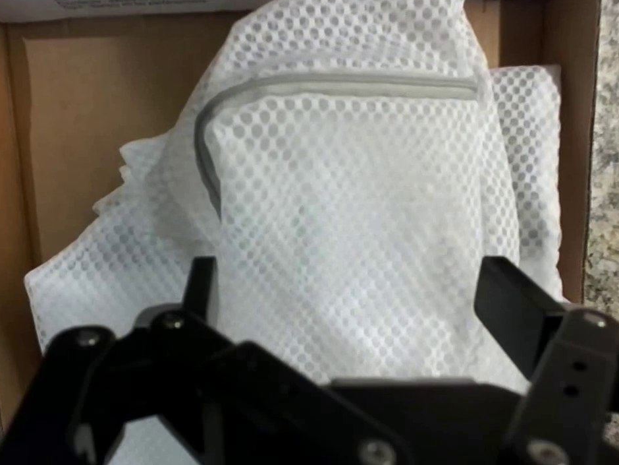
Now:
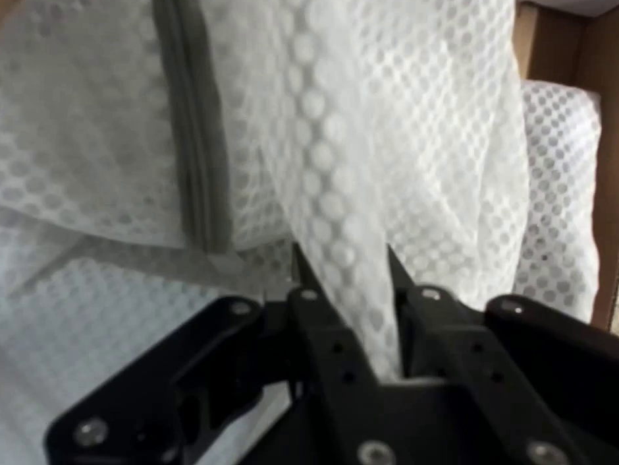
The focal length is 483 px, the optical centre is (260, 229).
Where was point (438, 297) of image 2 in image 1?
on the gripper
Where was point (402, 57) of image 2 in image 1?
[374, 101]
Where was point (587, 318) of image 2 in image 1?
[557, 252]
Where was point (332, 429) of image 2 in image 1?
on the gripper
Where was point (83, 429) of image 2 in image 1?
on the gripper
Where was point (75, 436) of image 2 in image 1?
on the gripper
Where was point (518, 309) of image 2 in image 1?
on the gripper
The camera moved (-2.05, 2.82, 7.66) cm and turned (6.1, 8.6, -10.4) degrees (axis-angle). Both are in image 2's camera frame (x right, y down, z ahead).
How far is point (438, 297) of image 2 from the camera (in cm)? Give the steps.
Same point in image 1: it moves with the camera, so can't triangulate
Depth ≈ 12.6 cm
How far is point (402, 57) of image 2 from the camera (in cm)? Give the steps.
Same point in image 1: (374, 101)
Lens distortion: small
Without the rotation = (374, 101) rotated by (-6.1, -8.6, 10.4) degrees = (314, 172)
Shift in y = 172 − 57 = 115 px
Pixels from centre = 172 − 229 = -57 px
Depth = (focal length × move down − pixels from centre × move ahead) ÷ shift = (483 × 2.82 − (-57) × 7.66) ÷ 115 = (1362.06 − (-436.62)) ÷ 115 = 1798.68 ÷ 115 = 15.6 cm
